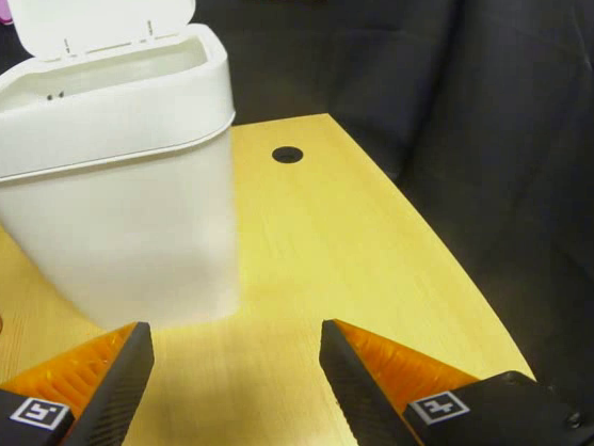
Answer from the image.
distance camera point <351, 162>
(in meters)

Roughly 0.59 meters

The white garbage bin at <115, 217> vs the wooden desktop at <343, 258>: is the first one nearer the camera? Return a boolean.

True

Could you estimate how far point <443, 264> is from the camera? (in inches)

Roughly 17 inches

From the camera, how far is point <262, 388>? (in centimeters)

Roughly 30 centimeters

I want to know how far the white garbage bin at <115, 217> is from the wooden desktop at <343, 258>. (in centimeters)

Roughly 29 centimeters

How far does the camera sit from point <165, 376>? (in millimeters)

Roughly 298 millimeters

